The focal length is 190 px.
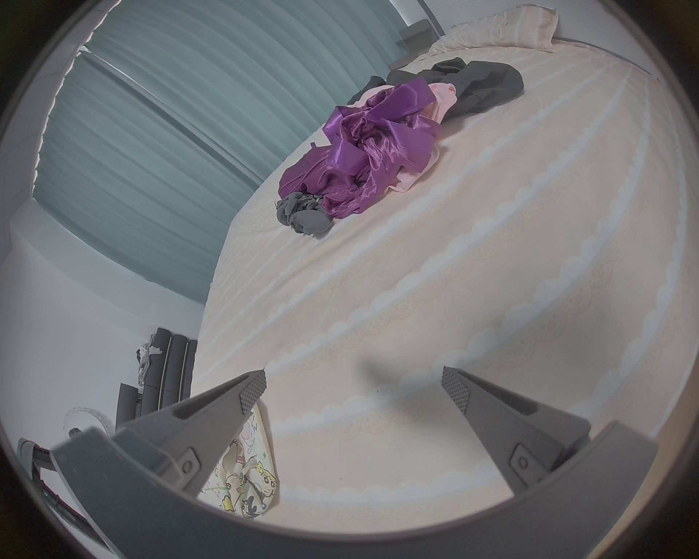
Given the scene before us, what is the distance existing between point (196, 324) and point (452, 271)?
2.431 metres

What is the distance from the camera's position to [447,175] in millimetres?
191

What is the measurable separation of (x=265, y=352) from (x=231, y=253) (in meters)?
0.592

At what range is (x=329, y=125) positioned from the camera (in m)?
0.244

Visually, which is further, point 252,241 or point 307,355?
point 252,241

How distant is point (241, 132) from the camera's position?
99.7 centimetres

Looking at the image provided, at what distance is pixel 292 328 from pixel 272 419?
11.8 cm

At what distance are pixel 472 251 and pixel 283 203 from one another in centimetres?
29.9

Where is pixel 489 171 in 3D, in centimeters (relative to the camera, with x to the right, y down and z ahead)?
(15.2, -11.8, 15.7)

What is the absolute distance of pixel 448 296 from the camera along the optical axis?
13.9cm

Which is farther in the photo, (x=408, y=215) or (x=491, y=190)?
(x=408, y=215)

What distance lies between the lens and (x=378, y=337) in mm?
160

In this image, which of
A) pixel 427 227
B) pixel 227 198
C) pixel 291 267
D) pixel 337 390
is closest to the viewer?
pixel 337 390

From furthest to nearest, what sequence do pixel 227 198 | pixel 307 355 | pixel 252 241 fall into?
pixel 227 198 → pixel 252 241 → pixel 307 355

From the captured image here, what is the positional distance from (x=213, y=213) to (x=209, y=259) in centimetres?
51.8

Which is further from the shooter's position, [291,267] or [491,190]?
[291,267]

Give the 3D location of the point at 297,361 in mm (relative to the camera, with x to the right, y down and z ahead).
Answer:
(-61, 95, 205)

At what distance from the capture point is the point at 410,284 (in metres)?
0.165

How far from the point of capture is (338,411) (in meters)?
0.149

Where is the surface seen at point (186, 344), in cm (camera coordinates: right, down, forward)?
(-165.0, 64.6, 147.9)

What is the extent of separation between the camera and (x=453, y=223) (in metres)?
0.163

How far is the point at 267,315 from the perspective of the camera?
0.949 feet
